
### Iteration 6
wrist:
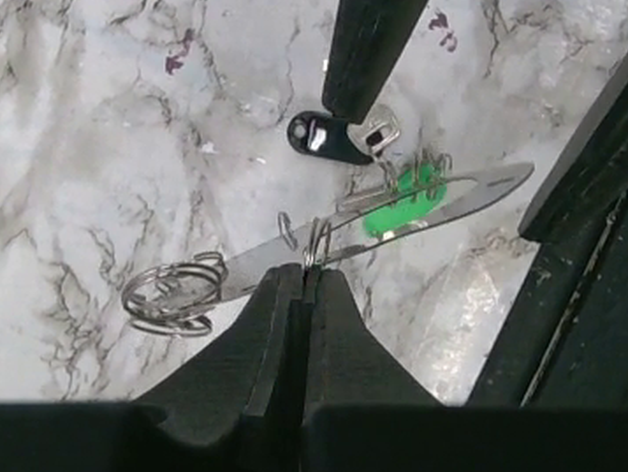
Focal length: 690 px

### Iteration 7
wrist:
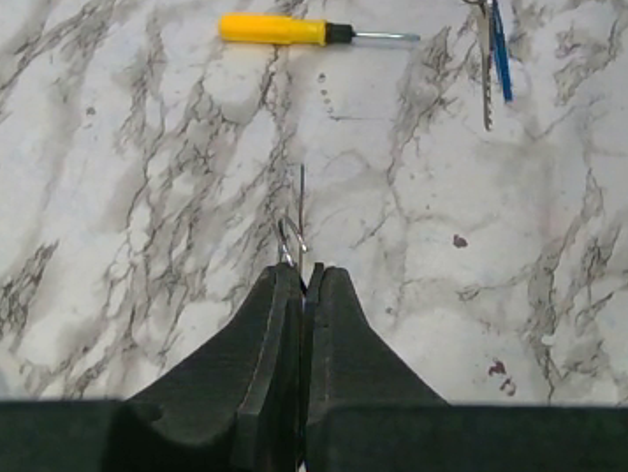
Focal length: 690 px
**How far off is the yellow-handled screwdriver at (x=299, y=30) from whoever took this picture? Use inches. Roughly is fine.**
19

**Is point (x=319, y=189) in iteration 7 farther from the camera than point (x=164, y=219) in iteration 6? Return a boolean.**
True

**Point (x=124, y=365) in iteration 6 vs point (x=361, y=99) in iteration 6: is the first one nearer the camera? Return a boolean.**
False

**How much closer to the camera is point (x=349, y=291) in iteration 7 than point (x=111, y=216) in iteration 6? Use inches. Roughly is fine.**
9

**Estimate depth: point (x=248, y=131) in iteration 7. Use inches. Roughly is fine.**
18

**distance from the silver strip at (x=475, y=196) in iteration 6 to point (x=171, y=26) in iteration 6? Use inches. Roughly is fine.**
7

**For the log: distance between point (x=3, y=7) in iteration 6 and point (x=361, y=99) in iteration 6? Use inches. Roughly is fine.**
12

